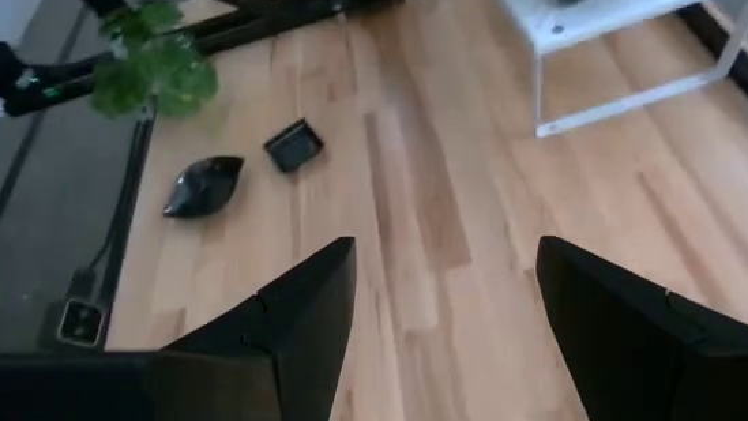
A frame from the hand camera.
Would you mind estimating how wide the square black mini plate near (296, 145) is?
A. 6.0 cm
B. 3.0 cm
A
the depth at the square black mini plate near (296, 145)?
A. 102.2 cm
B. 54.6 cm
B
